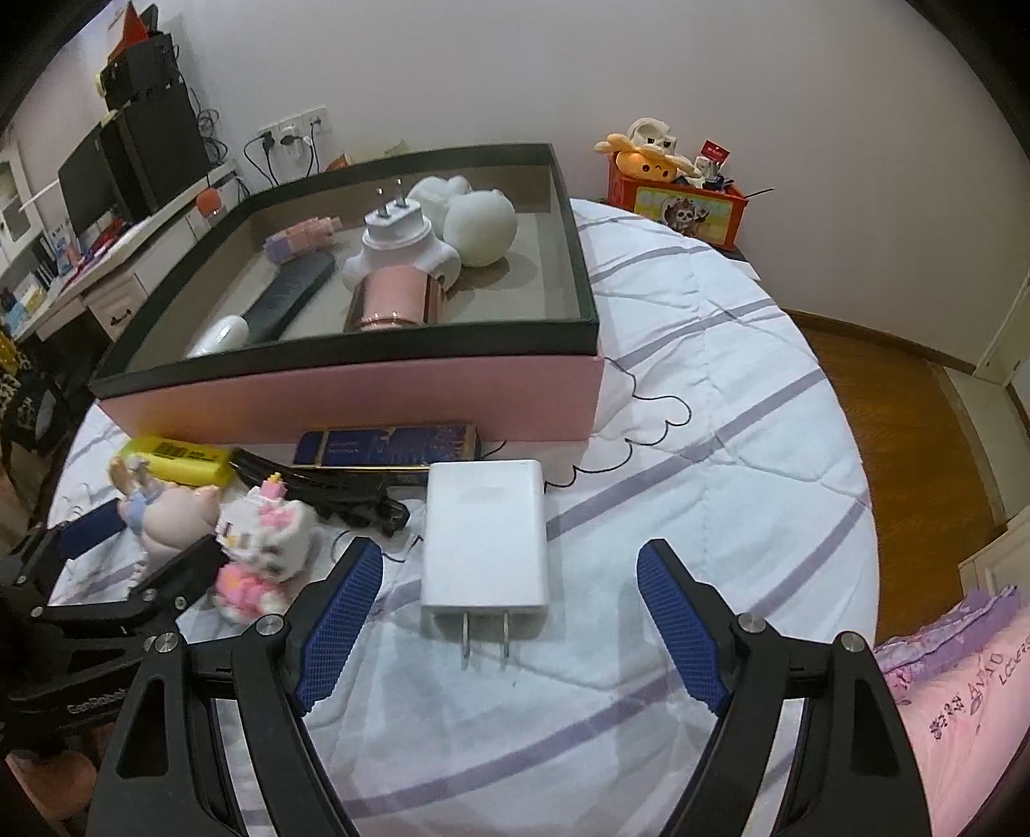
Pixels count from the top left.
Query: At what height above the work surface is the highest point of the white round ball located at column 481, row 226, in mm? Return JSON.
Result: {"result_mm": 48}
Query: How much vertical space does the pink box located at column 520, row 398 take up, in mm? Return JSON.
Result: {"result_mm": 41}
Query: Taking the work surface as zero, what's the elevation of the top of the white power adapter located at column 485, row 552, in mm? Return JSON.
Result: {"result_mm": 19}
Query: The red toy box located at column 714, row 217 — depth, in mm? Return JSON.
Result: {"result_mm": 763}
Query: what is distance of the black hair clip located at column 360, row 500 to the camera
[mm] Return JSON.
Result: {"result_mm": 137}
